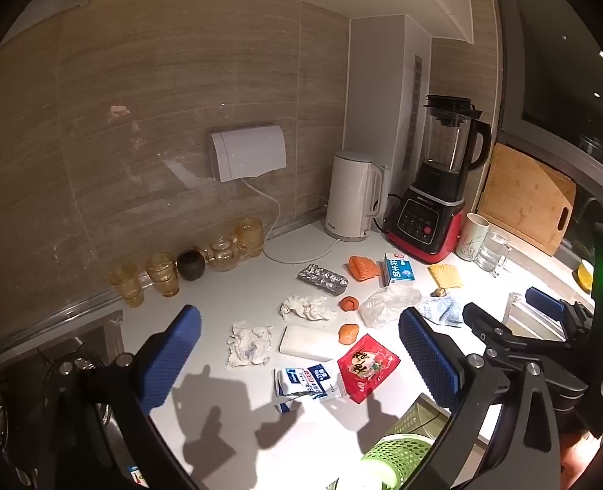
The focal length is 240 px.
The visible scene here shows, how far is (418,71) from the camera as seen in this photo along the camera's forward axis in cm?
54.3

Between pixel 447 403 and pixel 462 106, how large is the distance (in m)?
0.654

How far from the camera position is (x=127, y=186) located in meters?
0.408

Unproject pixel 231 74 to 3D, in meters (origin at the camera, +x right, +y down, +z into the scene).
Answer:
(-0.159, -0.392, 0.438)

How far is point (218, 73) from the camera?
41.6 cm

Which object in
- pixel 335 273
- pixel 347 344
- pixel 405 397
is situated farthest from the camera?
pixel 335 273

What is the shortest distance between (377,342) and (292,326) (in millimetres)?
170

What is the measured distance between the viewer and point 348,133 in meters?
0.742

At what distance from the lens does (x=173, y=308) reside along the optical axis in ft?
1.584

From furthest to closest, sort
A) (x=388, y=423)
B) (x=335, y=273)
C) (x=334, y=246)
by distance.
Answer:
(x=334, y=246), (x=335, y=273), (x=388, y=423)

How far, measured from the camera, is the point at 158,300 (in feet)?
1.626

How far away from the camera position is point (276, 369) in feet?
1.261

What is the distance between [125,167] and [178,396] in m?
0.456

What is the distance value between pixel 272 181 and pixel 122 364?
64.3cm

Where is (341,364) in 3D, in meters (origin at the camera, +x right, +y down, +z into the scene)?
(0.073, 0.215, 0.394)

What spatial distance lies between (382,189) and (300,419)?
0.557 metres

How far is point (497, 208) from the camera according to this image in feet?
2.214

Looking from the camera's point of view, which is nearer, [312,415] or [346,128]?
[312,415]

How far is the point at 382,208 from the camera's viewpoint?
0.632 meters

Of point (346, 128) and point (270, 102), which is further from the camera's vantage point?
point (346, 128)

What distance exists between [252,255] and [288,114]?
1.312 ft

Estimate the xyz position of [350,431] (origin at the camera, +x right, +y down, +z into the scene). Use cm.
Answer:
(7.7, 29.0, 28.7)
